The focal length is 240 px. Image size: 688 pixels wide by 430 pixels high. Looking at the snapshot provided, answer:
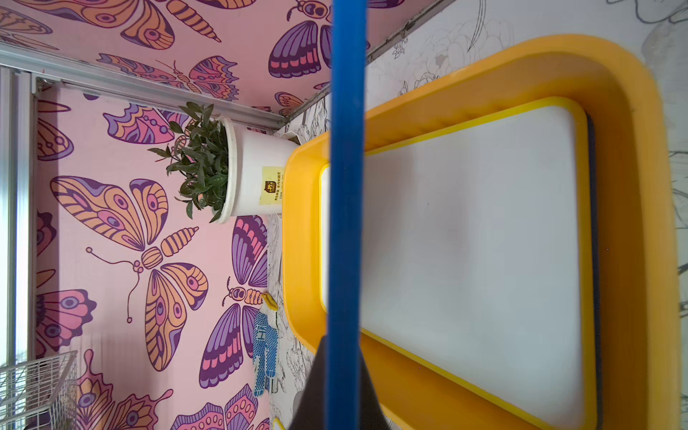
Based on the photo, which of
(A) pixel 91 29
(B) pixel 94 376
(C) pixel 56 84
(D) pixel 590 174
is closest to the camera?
(D) pixel 590 174

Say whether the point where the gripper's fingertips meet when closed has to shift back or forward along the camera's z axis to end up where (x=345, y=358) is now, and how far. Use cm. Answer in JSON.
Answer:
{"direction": "back", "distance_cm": 4.6}

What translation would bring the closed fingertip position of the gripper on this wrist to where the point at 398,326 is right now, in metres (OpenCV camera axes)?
(0.067, 0.069, 0.173)

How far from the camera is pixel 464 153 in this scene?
212 mm

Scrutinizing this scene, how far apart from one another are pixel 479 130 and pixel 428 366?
8.39 inches

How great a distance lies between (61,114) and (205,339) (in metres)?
0.472

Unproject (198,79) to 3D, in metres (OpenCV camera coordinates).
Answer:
(-0.264, -0.231, 0.457)

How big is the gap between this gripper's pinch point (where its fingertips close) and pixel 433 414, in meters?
0.168

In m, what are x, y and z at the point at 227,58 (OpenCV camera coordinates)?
(-0.181, -0.234, 0.398)

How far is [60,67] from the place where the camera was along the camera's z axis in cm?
39.0

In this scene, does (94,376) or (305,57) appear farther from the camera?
(94,376)

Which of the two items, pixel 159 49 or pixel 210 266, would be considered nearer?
pixel 159 49

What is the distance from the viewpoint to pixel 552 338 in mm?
169

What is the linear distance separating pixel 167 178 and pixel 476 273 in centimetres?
56.7

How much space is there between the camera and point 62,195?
1.350ft

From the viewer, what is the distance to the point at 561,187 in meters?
0.163

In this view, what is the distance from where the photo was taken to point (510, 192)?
18.6cm

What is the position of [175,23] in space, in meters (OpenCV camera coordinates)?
(-0.216, -0.234, 0.322)

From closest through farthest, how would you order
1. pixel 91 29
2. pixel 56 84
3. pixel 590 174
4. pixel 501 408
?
pixel 590 174 → pixel 501 408 → pixel 91 29 → pixel 56 84

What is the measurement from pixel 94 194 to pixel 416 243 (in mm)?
557

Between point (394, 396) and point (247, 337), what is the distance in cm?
46.9

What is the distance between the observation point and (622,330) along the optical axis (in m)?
0.137

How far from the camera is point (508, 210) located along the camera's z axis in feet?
0.615

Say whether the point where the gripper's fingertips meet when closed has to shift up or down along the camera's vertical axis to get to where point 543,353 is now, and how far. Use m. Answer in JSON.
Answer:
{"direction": "down", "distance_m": 0.045}

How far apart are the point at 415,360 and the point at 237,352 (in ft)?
1.563

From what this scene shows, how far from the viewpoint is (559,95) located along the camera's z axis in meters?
0.160

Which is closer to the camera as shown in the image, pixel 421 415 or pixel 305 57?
pixel 421 415
